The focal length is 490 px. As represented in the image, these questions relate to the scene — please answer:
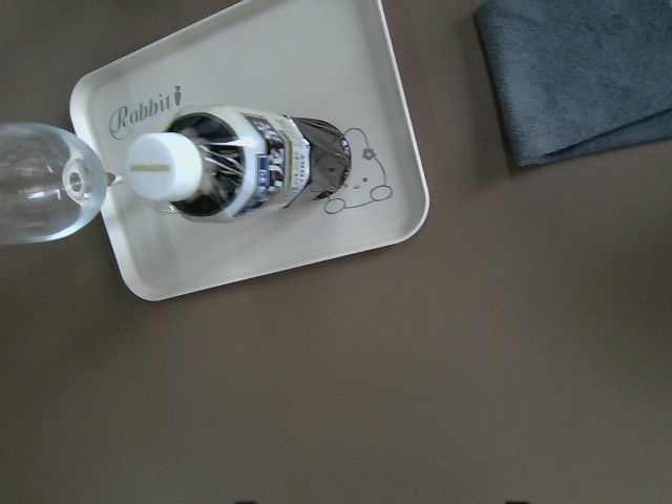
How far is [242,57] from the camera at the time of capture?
0.408 metres

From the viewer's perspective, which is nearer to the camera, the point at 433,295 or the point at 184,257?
the point at 433,295

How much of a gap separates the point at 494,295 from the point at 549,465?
150mm

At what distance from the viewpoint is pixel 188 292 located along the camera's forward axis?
1.510 ft

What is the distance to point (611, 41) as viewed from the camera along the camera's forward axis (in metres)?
0.321

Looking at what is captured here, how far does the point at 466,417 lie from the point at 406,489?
9.5cm

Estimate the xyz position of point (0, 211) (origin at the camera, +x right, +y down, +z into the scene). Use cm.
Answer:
(-18.4, -2.1, 26.4)

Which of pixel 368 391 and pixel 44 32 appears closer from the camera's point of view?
pixel 368 391

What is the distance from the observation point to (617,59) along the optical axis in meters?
0.322

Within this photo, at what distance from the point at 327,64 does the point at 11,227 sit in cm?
25.0

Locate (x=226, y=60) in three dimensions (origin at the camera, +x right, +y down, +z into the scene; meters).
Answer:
(-0.094, -0.162, 0.413)

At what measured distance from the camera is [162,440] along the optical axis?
519mm

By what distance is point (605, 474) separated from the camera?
385 millimetres

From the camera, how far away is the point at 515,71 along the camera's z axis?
1.118ft

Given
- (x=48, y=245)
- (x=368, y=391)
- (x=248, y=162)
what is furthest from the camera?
(x=48, y=245)

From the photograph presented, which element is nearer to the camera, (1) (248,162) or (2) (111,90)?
(1) (248,162)

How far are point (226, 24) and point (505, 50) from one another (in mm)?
227

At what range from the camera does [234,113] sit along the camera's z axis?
0.806 ft

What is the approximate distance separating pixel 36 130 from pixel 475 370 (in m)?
0.357

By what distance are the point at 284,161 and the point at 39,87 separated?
1.170 ft

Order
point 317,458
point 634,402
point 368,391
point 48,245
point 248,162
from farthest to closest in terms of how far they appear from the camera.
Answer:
point 48,245, point 317,458, point 368,391, point 634,402, point 248,162

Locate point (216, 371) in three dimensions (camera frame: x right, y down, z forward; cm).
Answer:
(-11.9, 11.9, 48.0)

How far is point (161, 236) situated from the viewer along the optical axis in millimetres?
467
